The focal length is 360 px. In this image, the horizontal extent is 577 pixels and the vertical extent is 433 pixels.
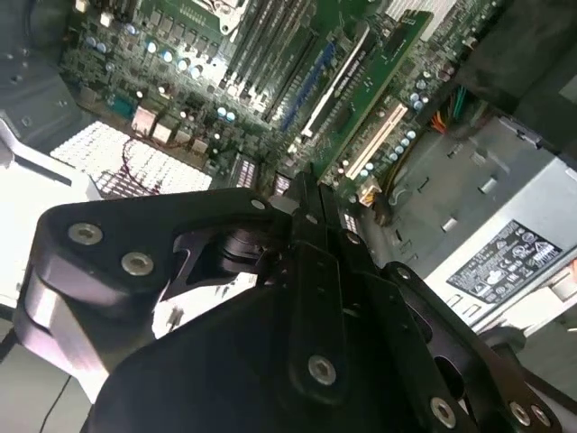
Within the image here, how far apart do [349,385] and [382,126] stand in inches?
11.88

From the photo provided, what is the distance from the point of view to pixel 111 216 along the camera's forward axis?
0.267 ft

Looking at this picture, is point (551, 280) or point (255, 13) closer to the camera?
point (255, 13)

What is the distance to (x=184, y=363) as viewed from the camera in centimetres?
6.2

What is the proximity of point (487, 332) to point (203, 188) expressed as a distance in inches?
18.75

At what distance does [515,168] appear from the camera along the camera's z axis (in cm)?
23.3

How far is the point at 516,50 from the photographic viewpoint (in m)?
0.244

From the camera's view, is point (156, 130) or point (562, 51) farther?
point (156, 130)

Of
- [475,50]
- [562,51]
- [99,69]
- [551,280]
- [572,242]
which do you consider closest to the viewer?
[562,51]

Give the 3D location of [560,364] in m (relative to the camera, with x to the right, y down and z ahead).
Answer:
(1.557, 0.861, 2.013)

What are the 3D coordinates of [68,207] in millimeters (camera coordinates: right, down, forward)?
(-48, -1, 77)

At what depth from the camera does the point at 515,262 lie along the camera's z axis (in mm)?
250

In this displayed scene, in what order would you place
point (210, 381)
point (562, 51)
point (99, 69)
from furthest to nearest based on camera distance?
point (99, 69)
point (562, 51)
point (210, 381)

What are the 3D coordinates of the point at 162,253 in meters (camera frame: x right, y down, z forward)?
(-0.028, 0.009, 0.079)

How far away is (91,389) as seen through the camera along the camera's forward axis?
68mm

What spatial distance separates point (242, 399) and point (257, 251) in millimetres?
58

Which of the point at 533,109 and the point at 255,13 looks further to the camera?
the point at 255,13

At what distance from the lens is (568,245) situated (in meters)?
0.240

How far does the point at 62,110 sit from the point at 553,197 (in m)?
0.354

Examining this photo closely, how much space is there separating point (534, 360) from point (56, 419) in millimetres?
2432

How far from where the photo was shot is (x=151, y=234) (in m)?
0.083

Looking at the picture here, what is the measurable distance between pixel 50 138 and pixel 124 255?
0.243m

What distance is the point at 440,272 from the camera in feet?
0.844
